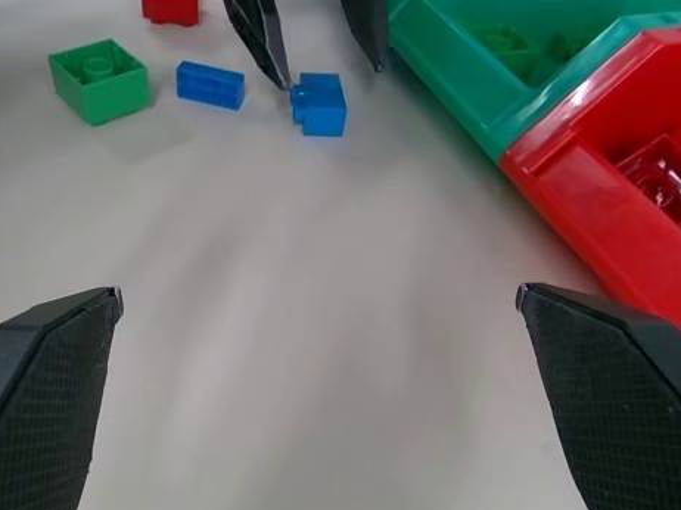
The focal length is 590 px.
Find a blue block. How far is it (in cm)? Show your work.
Position in the image: (201, 83)
Endpoints: (176, 78), (244, 93)
Size in the image = sqrt((244 - 176)^2 + (93 - 78)^2) = 70 px
Actual size: about 3.3 cm
Distance = focal length * actual size / size in the image = 590 * 3.3 / 70 = 27.8 cm
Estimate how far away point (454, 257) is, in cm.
22.6
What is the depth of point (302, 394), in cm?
18.0
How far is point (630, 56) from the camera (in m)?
0.20
